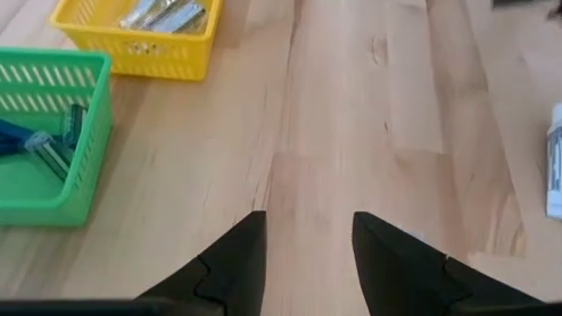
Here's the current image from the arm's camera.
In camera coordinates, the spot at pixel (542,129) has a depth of 32 cm.
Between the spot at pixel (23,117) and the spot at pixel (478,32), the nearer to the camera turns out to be the spot at pixel (23,117).
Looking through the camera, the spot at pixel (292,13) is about 37 cm away.
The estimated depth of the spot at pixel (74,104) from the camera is 26 cm.
